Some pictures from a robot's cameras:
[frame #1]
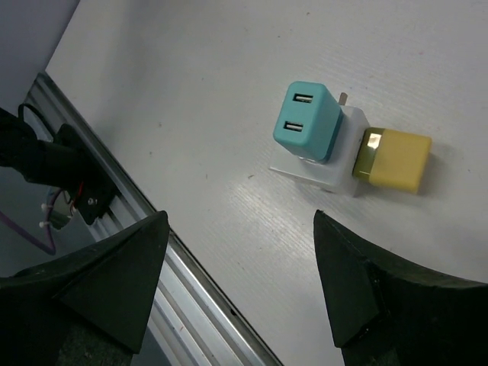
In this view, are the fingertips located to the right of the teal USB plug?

no

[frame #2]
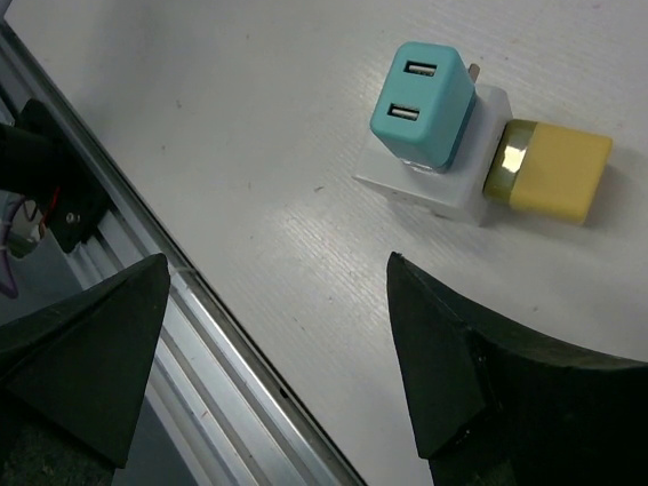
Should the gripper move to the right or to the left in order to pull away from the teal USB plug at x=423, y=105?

left

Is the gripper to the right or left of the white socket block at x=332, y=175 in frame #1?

left

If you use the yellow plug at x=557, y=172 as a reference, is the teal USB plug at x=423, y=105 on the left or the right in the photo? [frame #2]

left

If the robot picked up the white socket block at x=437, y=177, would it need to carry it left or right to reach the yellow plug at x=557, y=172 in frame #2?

right

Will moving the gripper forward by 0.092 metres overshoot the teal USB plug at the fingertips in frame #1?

yes

